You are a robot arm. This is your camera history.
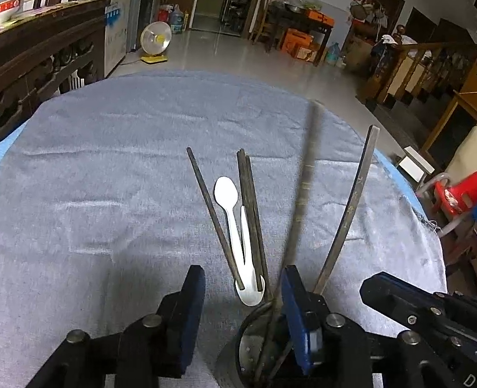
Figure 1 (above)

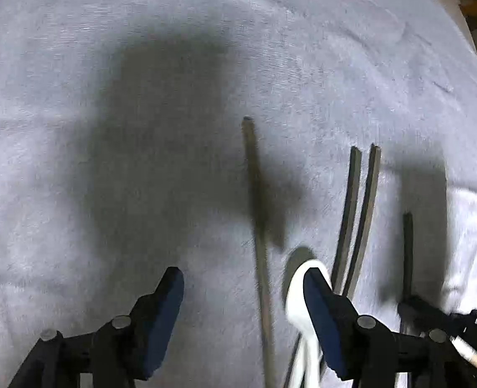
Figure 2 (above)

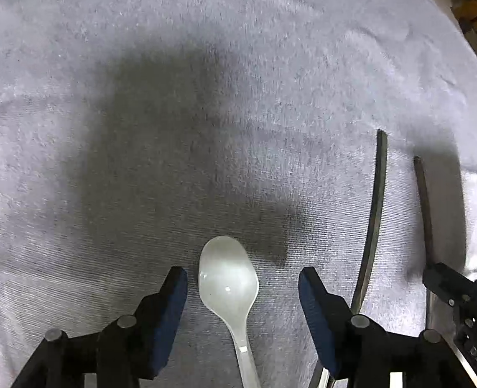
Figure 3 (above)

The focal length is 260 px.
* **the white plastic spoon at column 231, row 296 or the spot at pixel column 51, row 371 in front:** the spot at pixel column 51, row 371
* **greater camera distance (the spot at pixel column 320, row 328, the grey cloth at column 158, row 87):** the grey cloth at column 158, row 87
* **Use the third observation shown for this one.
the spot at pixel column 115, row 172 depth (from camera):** 0.139 m
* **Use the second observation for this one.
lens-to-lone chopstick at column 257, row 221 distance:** 0.164 m
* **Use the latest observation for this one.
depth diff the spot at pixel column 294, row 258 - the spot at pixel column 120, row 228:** 0.021 m
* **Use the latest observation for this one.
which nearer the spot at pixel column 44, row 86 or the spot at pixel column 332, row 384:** the spot at pixel column 44, row 86
